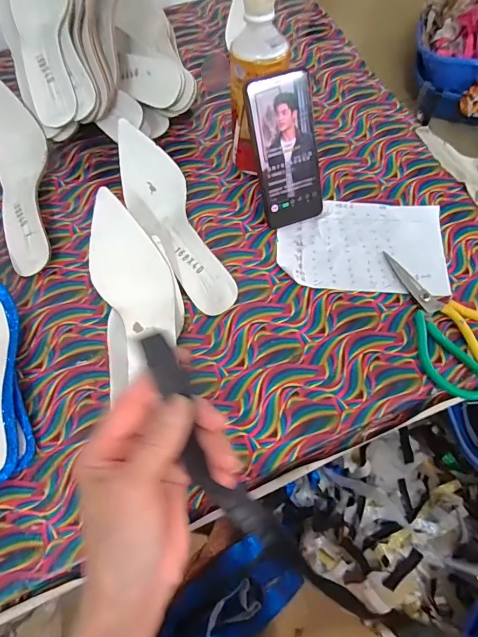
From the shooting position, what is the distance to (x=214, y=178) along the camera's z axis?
0.536 meters

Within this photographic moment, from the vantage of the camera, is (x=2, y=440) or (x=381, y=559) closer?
(x=2, y=440)

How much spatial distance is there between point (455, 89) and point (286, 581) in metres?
1.704

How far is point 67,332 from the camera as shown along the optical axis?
0.441m

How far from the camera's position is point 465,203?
52.8cm

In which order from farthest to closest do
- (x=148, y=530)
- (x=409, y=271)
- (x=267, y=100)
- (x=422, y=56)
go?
(x=422, y=56) > (x=409, y=271) > (x=267, y=100) > (x=148, y=530)

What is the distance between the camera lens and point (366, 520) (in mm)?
959

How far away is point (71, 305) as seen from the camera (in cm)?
45.3

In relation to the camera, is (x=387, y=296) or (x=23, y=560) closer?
(x=23, y=560)

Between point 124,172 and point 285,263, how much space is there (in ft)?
0.754

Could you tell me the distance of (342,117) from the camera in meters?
0.594

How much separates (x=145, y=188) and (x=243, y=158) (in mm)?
132

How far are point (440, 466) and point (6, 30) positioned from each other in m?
1.243

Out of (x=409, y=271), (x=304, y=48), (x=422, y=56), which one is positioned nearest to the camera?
(x=409, y=271)

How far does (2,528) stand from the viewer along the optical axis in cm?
35.9

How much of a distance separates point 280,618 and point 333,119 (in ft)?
2.144

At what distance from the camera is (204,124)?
0.583m

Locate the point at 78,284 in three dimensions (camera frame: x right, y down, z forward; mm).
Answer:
(-191, -41, 466)

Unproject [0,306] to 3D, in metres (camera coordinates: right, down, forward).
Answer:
(-0.256, -0.013, 0.420)

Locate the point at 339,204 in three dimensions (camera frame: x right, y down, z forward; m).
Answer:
(0.132, -0.151, 0.516)

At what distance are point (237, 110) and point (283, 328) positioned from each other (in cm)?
26.5

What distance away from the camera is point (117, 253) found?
40.9 centimetres

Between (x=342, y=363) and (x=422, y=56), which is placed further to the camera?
(x=422, y=56)
